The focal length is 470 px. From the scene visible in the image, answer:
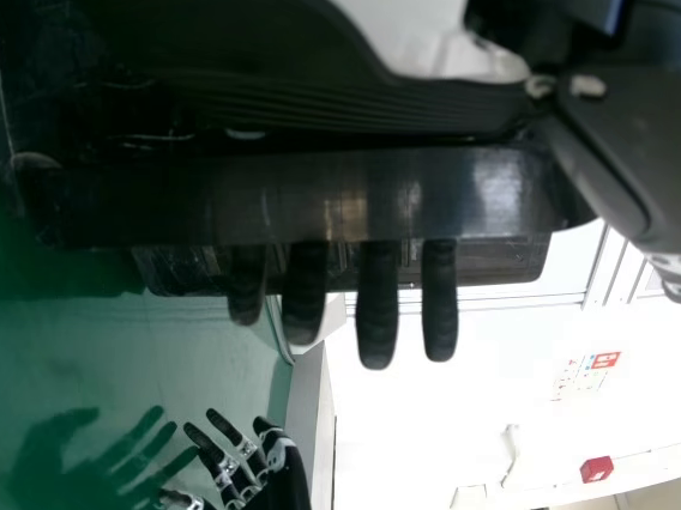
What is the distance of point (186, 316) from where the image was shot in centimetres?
37.2

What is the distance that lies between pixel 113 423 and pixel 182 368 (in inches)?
4.17

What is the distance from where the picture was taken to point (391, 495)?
1275 mm

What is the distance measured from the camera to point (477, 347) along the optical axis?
96.2 cm

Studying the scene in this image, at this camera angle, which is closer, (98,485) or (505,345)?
(98,485)

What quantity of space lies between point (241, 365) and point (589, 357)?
82.7cm

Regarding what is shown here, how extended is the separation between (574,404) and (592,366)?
156mm

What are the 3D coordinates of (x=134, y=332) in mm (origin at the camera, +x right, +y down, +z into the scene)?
(-135, 52, 290)

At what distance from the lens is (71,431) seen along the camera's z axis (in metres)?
0.215

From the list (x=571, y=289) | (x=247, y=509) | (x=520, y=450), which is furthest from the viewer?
(x=520, y=450)

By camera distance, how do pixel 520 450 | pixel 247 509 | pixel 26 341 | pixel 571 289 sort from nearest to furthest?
pixel 26 341, pixel 247 509, pixel 571 289, pixel 520 450

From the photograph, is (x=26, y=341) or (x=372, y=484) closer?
(x=26, y=341)

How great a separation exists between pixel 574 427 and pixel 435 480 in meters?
0.414

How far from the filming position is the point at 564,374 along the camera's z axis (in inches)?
39.98

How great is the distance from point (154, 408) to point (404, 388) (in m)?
0.824

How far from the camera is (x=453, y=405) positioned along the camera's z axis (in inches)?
43.27

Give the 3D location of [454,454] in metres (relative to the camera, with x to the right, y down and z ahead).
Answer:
(0.307, 0.546, 1.191)

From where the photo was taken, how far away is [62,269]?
218 millimetres

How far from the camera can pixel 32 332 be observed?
19.2cm

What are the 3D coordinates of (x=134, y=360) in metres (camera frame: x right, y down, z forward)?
(-0.135, 0.071, 0.288)

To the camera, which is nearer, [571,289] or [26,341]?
[26,341]

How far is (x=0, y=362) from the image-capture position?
6.65 inches

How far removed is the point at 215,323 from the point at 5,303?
0.268 meters
